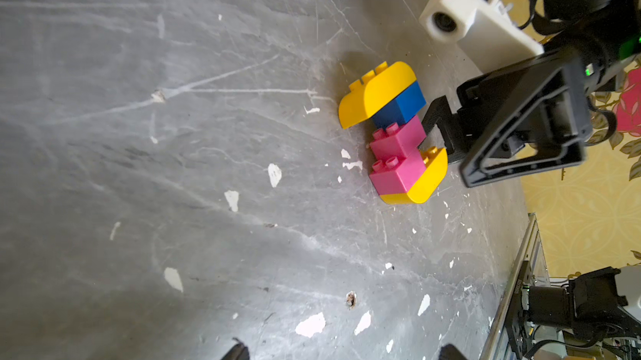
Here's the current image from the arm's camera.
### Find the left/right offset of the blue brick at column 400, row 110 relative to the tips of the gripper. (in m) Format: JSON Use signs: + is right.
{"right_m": 0.045}

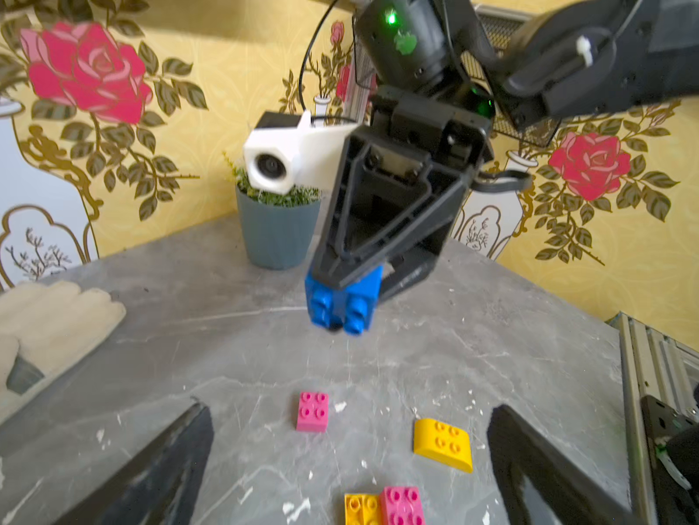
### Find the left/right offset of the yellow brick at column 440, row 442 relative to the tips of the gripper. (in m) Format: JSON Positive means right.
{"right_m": 0.101}

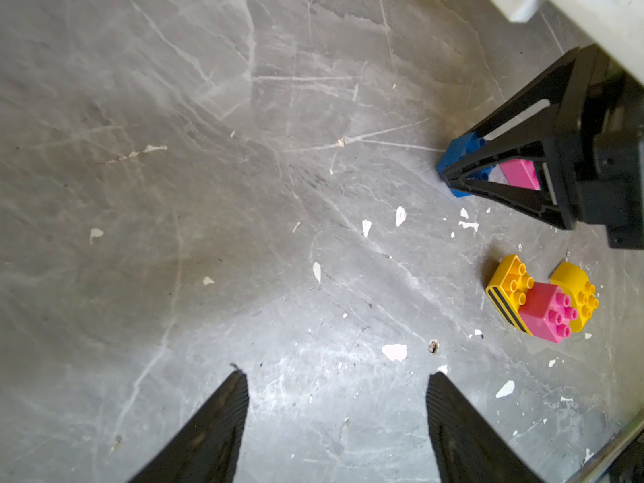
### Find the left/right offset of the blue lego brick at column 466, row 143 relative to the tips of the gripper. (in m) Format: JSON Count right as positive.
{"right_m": 0.092}

